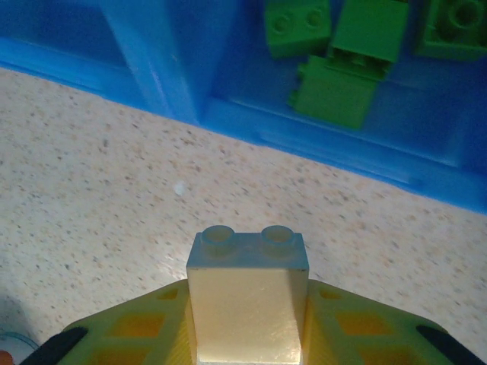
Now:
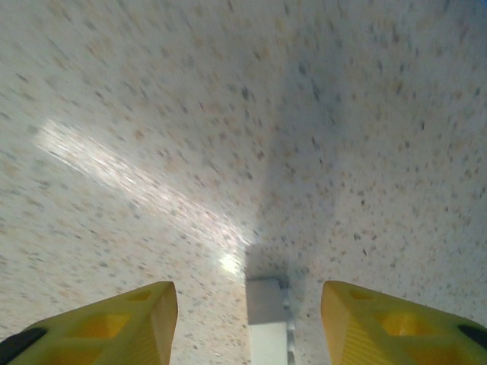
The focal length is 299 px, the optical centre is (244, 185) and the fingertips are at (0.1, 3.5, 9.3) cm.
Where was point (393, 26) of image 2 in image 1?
[340, 193]
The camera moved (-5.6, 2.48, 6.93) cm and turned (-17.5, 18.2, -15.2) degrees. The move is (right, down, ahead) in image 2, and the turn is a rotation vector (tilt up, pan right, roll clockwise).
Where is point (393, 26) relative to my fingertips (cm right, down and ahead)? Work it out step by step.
In image 1: (340, 193)
Lens distortion: small
Corrected for the turn = (340, 193) rotated by (17.5, -18.2, 15.2) degrees = (250, 114)
Shift in x = 250 − 393 = -143 px
Pixels from centre = 250 − 244 = 6 px
Depth = (focal length × move right − pixels from centre × move ahead) ÷ shift = (299 × (-5.6) − 6 × 6.93) ÷ (-143) = (-1674.4 − 41.58) ÷ (-143) = -1715.98 ÷ (-143) = 12.0 cm
Right of the camera = (x − centre x) × depth ÷ focal length = (393 − 244) × 12.0 ÷ 299 = 6.0 cm
Down from the camera = (y − centre y) × depth ÷ focal length = (26 − 185) × 12.0 ÷ 299 = -6.4 cm
From the fingertips = (right, down, depth) − fingertips = (6.0, -6.4, 12.0) − (0.1, 3.5, 9.3) = (5.9, -9.9, 2.7) cm
Would closing now pinch that exact spot? no
